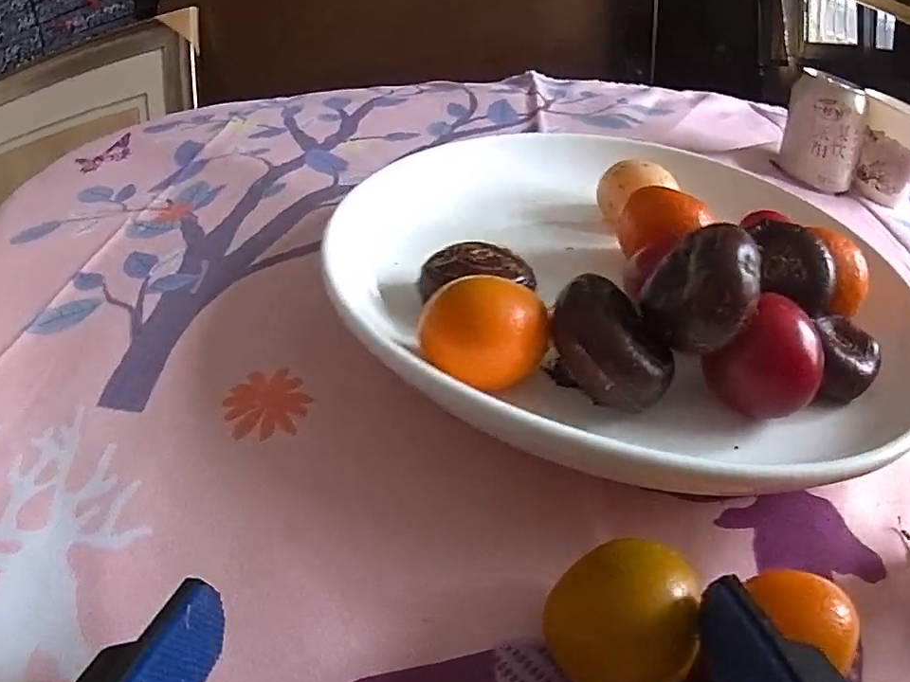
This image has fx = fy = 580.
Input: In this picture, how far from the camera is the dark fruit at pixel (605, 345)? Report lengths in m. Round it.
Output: About 0.16 m
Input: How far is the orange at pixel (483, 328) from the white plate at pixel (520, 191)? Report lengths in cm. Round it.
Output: About 16 cm
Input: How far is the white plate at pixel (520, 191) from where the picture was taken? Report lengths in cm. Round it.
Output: About 29 cm
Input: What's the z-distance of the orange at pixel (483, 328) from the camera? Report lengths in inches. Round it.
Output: About 6 in
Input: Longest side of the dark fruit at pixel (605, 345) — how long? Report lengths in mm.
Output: About 41 mm
